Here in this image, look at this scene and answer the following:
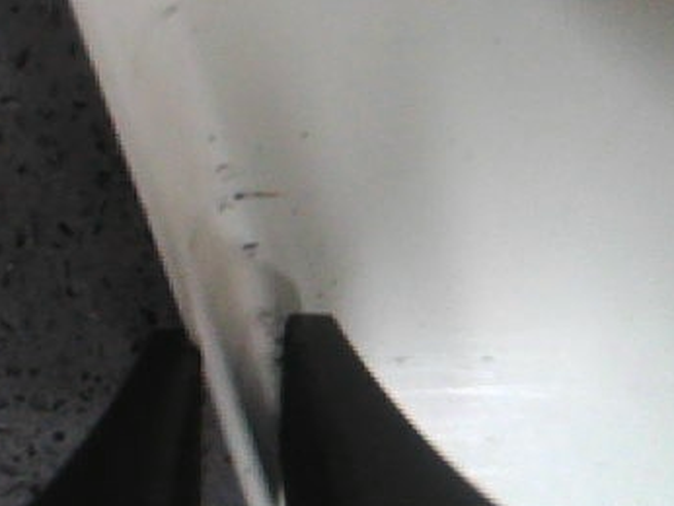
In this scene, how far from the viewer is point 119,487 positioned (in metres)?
0.08

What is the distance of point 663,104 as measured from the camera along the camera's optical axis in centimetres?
13.0

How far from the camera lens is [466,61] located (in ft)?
0.41

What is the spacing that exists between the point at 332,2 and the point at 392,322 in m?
0.04

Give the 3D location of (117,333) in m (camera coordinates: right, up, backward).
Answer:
(-0.031, -0.012, -0.136)

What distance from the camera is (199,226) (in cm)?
12.7

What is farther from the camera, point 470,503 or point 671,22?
point 671,22

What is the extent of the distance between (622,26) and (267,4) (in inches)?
1.81

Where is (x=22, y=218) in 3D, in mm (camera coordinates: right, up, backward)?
(-44, 5, -131)

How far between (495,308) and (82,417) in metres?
0.06

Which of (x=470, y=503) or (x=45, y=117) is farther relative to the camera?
(x=45, y=117)

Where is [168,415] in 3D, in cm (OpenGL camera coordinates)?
(-1.6, -1.5, -9.2)

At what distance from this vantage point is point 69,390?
0.456ft

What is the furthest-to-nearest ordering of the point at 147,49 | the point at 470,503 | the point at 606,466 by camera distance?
the point at 606,466 > the point at 147,49 > the point at 470,503

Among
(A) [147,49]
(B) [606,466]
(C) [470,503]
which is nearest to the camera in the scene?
(C) [470,503]

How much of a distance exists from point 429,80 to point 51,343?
6.5cm

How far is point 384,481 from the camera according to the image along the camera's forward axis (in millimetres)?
84

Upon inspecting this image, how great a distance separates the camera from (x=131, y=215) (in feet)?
0.43

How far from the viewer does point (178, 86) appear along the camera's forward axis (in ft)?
0.40

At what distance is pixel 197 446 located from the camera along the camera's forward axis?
4.62 inches

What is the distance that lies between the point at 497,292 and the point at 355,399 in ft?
0.14
